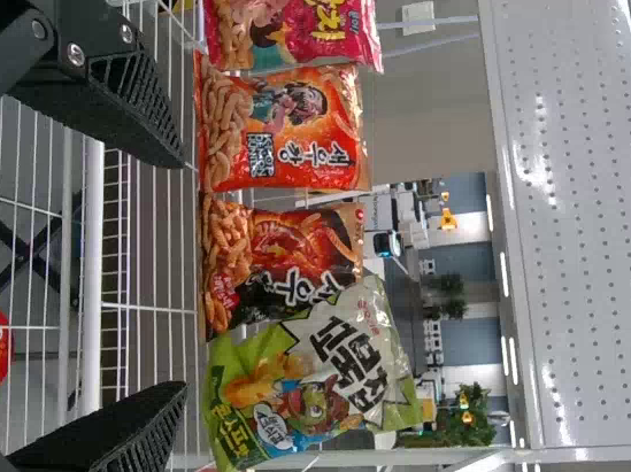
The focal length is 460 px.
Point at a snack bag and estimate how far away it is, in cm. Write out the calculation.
Position in the image: (324, 373)
Edge pixels: (204, 408), (400, 347)
Span in the image = √((400 − 204)² + (408 − 347)²) = 205 px
Actual span ≈ 21.8 cm
Depth = focal length × actual span ÷ span in the image = 460 × 21.8 ÷ 205 = 48.9 cm
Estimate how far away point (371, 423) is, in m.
0.475
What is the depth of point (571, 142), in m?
0.534
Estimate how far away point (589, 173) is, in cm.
52.6
